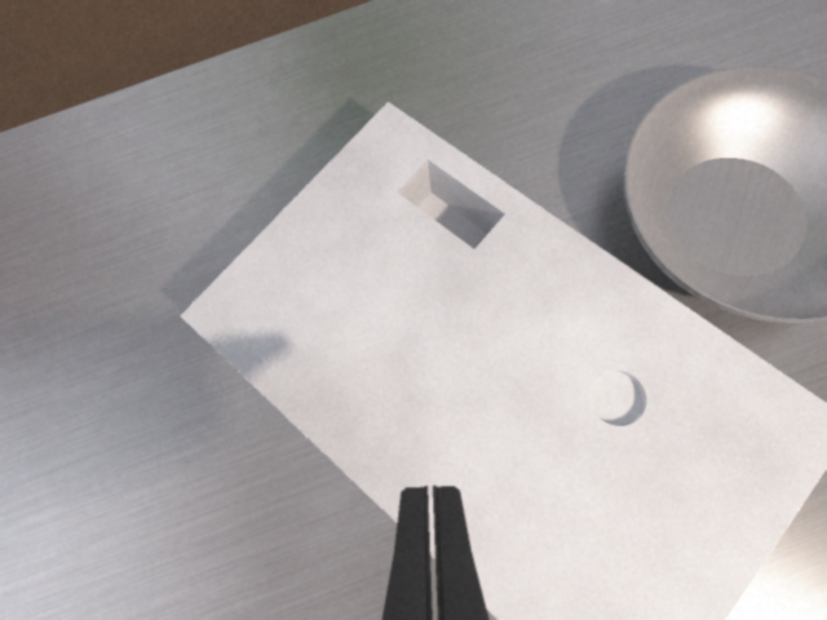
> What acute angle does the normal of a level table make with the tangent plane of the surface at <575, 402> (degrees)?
90
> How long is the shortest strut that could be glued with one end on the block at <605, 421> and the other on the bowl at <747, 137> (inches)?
0.3
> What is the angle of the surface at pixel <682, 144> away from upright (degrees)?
57
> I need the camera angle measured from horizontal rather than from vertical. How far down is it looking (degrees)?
73
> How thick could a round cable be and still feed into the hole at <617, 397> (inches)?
0.8
